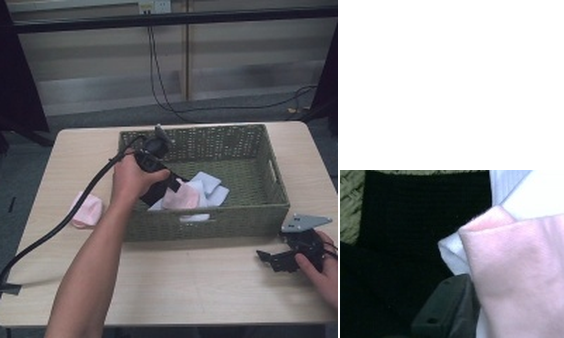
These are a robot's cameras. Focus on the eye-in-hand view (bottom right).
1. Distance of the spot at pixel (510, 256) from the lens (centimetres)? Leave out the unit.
12.5
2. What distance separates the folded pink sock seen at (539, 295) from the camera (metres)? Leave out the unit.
0.128
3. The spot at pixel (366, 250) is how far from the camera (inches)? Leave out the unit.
5.9
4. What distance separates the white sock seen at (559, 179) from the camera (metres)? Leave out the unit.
0.152
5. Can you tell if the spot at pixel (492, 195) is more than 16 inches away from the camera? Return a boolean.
false
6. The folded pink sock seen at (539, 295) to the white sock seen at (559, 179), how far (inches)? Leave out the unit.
2.7
